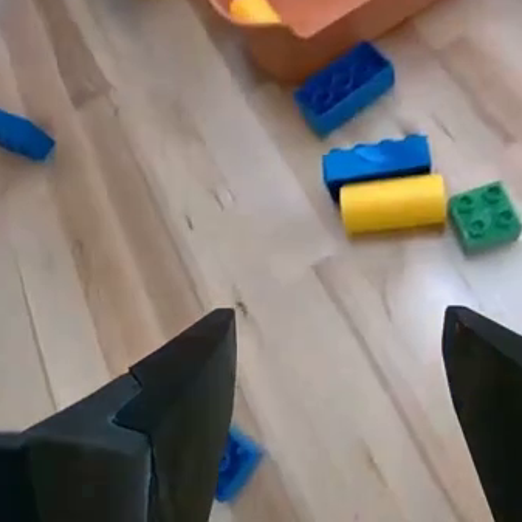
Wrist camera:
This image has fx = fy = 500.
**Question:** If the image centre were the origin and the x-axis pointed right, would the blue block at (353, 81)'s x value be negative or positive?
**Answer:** positive

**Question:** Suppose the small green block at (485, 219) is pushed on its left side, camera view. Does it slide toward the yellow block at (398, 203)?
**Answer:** no

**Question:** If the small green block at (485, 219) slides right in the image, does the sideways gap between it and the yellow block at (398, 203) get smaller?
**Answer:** no

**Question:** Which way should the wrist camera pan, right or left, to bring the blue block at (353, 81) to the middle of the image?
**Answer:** right

